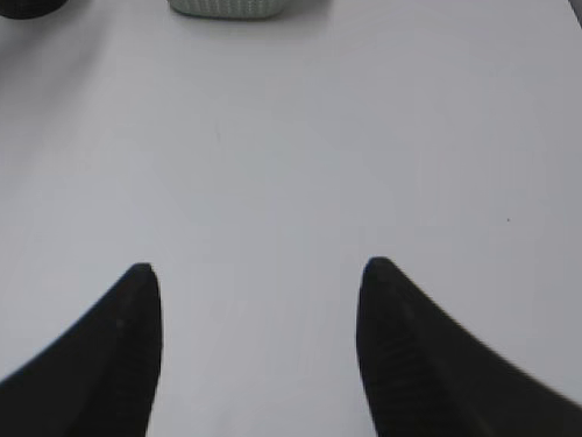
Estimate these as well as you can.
How far is pixel (221,65) from where the picture was taken? I need it in centimeters. 48.3 centimetres
how far is pixel (494,111) from pixel (221,65) in real life
I need it in centimeters. 22.6 centimetres
How far into the scene is pixel (43,372), counting from the camera? I need it in centimeters. 7.9 centimetres
how far away is pixel (444,160) from the camera in this shot
I need it in centimeters. 42.3 centimetres
Please tell me the depth of pixel (466,353) as seen from the camera. I need it in centimeters. 8.5 centimetres
